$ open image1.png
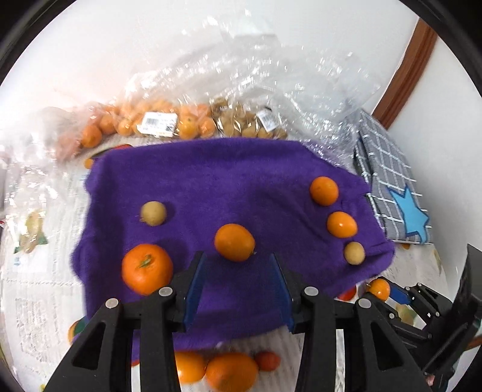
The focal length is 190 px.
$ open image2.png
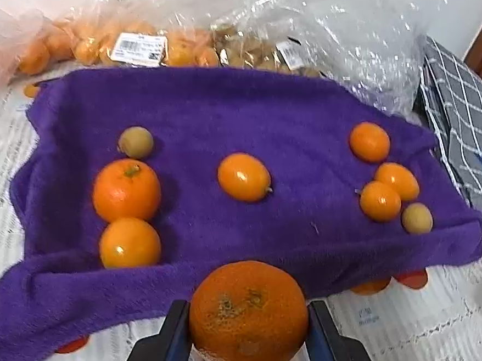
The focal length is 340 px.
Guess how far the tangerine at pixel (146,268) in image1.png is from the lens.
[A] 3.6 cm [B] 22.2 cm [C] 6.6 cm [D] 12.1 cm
D
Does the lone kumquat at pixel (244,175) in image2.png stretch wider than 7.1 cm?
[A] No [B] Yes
A
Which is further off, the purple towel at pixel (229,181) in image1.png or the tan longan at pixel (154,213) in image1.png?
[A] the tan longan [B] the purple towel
B
